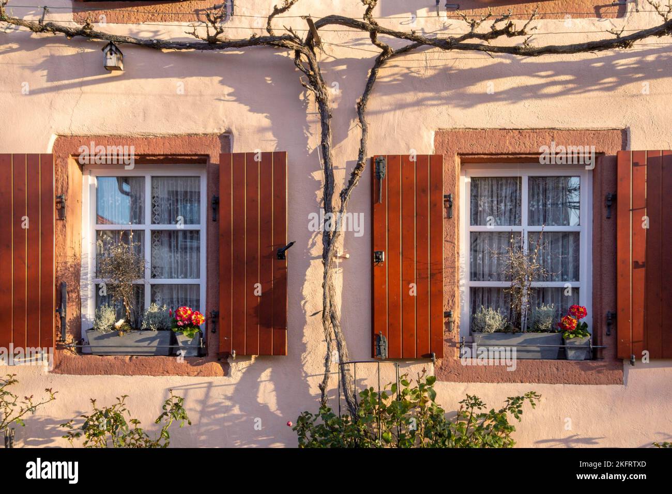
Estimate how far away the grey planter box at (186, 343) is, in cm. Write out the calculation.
Edge pixels: (174, 346), (200, 346)
Real span ≈ 19.5 cm
Apparent span = 200 - 174 = 26 px
Focal length ≈ 500 px
Depth = focal length * real span / apparent span = 500 * 19.5 / 26 = 375.0 cm
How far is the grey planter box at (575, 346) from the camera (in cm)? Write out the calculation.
Edge pixels: (564, 346), (590, 346)
Real span ≈ 18.7 cm
Apparent span = 590 - 564 = 26 px
Depth = focal length * real span / apparent span = 500 * 18.7 / 26 = 359.6 cm
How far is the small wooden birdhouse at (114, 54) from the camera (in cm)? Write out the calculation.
Edge pixels: (111, 41), (111, 71)
Real span ≈ 22.1 cm
Apparent span = 71 - 41 = 30 px
Depth = focal length * real span / apparent span = 500 * 22.1 / 30 = 368.3 cm
